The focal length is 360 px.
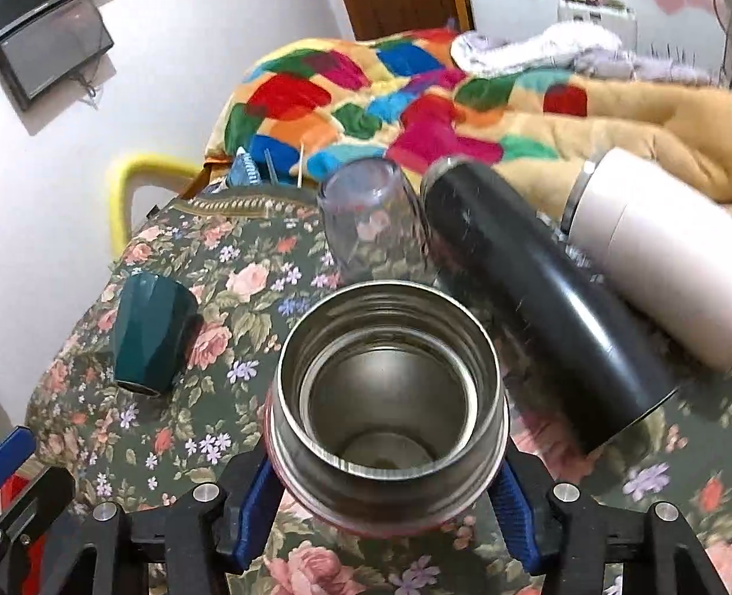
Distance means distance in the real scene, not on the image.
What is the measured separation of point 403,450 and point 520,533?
0.060m

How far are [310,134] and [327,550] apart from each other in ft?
1.983

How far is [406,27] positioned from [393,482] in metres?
2.820

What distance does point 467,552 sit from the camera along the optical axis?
5.63 inches

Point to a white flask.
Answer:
(674, 261)

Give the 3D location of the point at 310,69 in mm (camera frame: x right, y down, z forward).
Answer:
(-124, -503, 677)

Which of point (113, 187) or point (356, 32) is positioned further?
point (356, 32)

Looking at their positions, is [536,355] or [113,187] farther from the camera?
[113,187]

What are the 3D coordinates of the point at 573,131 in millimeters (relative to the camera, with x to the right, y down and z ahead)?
(308, -259, 444)

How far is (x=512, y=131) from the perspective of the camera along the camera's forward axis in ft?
1.620

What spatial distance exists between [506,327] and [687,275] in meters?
0.105

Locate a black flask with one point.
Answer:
[539, 308]

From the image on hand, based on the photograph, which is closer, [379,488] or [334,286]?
[379,488]

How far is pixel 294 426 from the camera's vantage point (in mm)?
76

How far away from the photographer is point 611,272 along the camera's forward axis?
0.171 m

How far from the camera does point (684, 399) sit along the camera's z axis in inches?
5.72

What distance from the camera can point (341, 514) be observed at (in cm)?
7.4

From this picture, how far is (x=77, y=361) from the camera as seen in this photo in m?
0.390

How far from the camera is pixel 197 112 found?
1327 mm
